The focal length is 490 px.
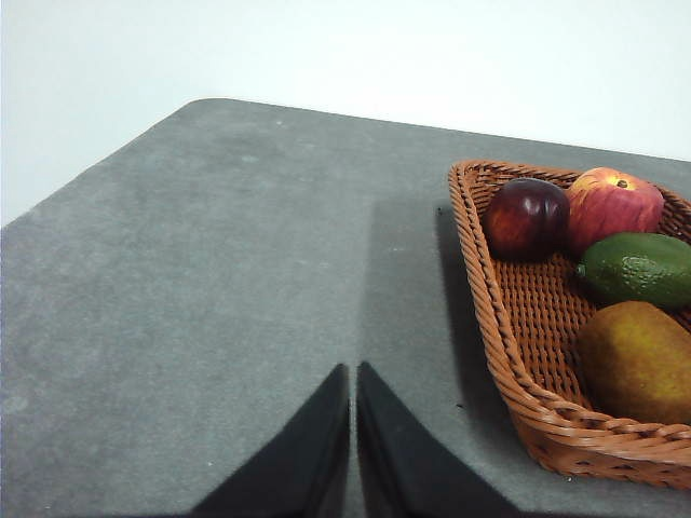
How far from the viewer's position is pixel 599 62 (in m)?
0.65

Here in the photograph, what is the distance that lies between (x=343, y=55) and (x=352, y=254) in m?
0.39

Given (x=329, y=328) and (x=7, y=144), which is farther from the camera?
(x=7, y=144)

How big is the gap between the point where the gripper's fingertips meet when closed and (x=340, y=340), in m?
0.18

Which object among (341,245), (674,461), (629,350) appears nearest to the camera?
(674,461)

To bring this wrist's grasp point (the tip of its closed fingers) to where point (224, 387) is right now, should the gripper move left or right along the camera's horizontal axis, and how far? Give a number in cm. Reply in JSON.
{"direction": "left", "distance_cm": 7.0}

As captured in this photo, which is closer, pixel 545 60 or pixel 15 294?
pixel 15 294

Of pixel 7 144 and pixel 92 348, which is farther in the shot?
pixel 7 144

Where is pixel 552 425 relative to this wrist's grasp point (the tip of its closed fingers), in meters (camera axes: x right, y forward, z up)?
(0.077, 0.070, -0.036)

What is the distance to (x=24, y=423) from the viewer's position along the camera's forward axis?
0.760 ft

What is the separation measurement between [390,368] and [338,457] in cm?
19.2

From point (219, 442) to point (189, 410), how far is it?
0.03 metres

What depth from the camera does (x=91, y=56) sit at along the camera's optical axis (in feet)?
2.24

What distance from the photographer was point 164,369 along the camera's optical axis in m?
0.27

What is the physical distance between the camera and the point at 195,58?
681mm

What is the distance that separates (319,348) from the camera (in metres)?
0.30

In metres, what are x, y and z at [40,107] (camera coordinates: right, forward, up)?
(-0.457, 0.717, 0.222)

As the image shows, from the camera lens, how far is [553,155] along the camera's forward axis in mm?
662

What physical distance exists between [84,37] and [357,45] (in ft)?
1.22

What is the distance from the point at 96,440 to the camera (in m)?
0.23

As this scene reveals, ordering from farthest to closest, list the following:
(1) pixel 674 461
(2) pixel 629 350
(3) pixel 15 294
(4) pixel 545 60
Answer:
(4) pixel 545 60, (3) pixel 15 294, (2) pixel 629 350, (1) pixel 674 461

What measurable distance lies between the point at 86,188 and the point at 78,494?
0.31 metres

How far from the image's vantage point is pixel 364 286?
0.36 m

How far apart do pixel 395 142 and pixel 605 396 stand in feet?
1.46

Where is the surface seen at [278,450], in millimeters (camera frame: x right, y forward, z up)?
(-13, 83, -32)

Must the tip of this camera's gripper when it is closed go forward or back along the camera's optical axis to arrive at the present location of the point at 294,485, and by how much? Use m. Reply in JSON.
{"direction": "back", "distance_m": 0.050}

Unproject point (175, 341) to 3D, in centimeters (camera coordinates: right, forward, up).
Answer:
(-10.5, 28.8, -4.8)
